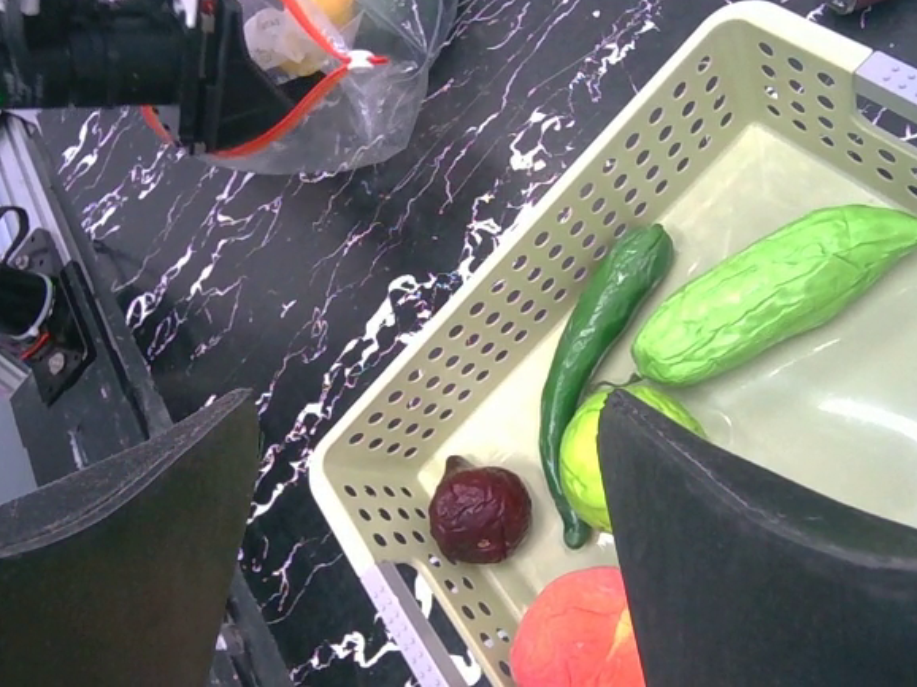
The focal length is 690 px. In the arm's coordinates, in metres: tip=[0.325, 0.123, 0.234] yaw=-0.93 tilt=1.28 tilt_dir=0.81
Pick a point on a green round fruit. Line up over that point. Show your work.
Green round fruit: at (581, 473)
Going straight down, the gripper lands at: (658, 493)
Gap right in the picture ≈ -0.019 m
Gap up in the picture ≈ 0.005 m
Picture right, in the arm's axes = (cos(yaw), sin(yaw)) = (cos(-0.93), sin(-0.93)) = (0.598, -0.802)
Picture up, in the arm's axes = (-sin(yaw), cos(yaw)) = (0.802, 0.598)
Move = gap right · picture right + gap up · picture up = -0.019 · (0.598, -0.802) + 0.005 · (0.802, 0.598) = (-0.007, 0.018) m
Target = tip + move = (0.325, 0.123) + (-0.007, 0.018) = (0.318, 0.141) m
Distance to move = √((-0.007)² + 0.018²) = 0.019 m
Lined up to begin with (within 0.02 m)? 0.019 < 0.02, so yes
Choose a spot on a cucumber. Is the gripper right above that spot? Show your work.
Cucumber: at (782, 286)
Going straight down, the gripper lands at: (658, 493)
Gap right in the picture ≈ 0.071 m
Gap up in the picture ≈ 0.075 m
Picture right, in the arm's axes = (cos(yaw), sin(yaw)) = (cos(-0.93), sin(-0.93)) = (0.598, -0.802)
Picture up, in the arm's axes = (-sin(yaw), cos(yaw)) = (0.802, 0.598)
Move = gap right · picture right + gap up · picture up = 0.071 · (0.598, -0.802) + 0.075 · (0.802, 0.598) = (0.103, -0.012) m
Target = tip + move = (0.325, 0.123) + (0.103, -0.012) = (0.428, 0.111) m
Distance to move = √(0.103² + (-0.012)²) = 0.104 m
Lined up (within 0.02 m)? 0.104 ≥ 0.02, so no
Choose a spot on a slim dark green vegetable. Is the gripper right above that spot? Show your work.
Slim dark green vegetable: at (638, 262)
Going straight down, the gripper lands at: (658, 493)
Gap right in the picture ≈ 0.011 m (measured parallel to the ground, though from here the point appears left of the landing spot)
Gap up in the picture ≈ 0.107 m
Picture right, in the arm's axes = (cos(yaw), sin(yaw)) = (cos(-0.93), sin(-0.93)) = (0.598, -0.802)
Picture up, in the arm's axes = (-sin(yaw), cos(yaw)) = (0.802, 0.598)
Move = gap right · picture right + gap up · picture up = 0.011 · (0.598, -0.802) + 0.107 · (0.802, 0.598) = (0.092, 0.055) m
Target = tip + move = (0.325, 0.123) + (0.092, 0.055) = (0.417, 0.178) m
Distance to move = √(0.092² + 0.055²) = 0.107 m
Lined up (within 0.02 m)? 0.107 ≥ 0.02, so no
